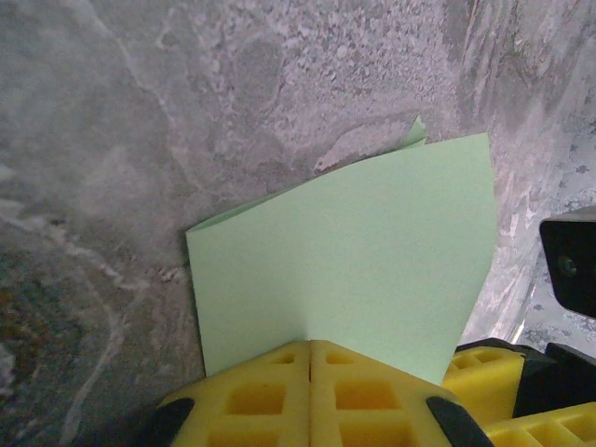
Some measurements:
Quick one: how much further out is the sheet at pixel (344, 251) than the spot at (291, 46)? Answer: ~27 millimetres
How far is it from the sheet at pixel (344, 251) over to the spot at (216, 214)? Answer: ~40 millimetres
Estimate the distance from the camera to the spot at (345, 100). Answer: ~80 millimetres
